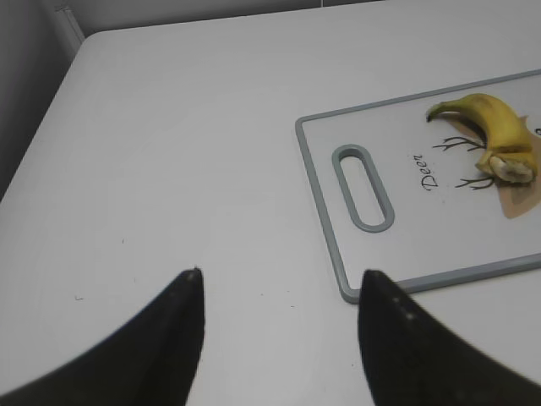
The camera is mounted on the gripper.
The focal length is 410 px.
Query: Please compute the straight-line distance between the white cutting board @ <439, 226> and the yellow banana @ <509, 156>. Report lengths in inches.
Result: roughly 3.7 inches
